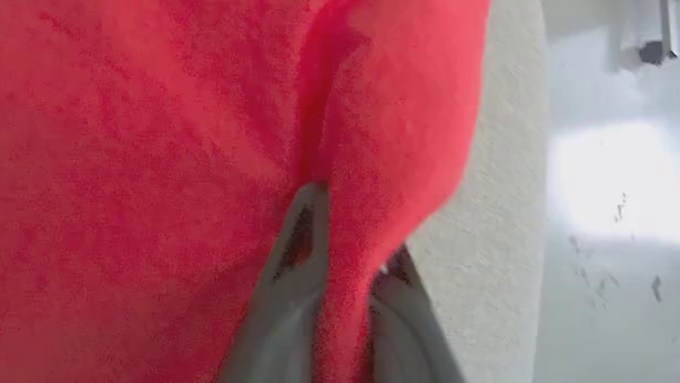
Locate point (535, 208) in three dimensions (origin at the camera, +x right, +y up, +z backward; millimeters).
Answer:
(128, -10, -365)

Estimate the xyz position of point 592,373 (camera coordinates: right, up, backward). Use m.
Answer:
(0.507, -0.363, -1.145)

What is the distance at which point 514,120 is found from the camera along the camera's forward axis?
36.0cm

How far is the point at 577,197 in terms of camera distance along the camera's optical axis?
118.5cm

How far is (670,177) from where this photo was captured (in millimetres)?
1479

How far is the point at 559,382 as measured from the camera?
1.055 metres

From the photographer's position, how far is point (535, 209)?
1.196 ft

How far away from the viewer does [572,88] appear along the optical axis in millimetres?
1224

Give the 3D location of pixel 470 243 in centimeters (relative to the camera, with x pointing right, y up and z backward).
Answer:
(7.3, -2.9, -31.1)

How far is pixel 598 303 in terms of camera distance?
1.187 meters

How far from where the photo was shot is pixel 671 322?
1.381 metres

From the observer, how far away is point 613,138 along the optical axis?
1310mm

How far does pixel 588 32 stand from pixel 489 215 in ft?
3.783
